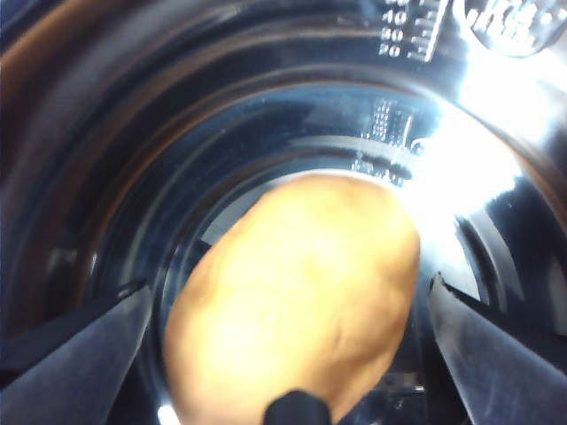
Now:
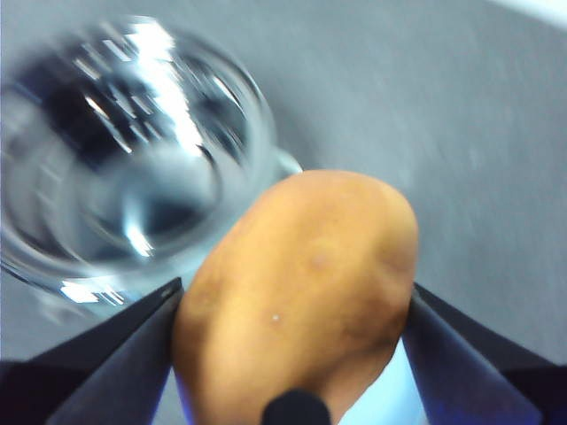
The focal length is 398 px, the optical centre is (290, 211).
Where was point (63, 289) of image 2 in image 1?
out of view
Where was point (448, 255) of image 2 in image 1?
out of view
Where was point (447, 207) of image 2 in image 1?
out of view
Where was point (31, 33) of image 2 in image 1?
out of view
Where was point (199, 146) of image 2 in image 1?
[450, 234]
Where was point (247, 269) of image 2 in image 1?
moved
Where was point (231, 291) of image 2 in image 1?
moved
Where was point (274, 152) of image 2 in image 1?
out of view
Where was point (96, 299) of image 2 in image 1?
out of view
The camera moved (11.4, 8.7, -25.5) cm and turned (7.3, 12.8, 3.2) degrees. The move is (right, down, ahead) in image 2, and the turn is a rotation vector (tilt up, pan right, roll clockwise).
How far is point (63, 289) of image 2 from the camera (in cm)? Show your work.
In image 1: out of view, so can't triangulate
Estimated depth ≈ 27.9 cm
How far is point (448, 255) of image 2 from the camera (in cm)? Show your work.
In image 1: out of view, so can't triangulate
Estimated depth ≈ 42.9 cm
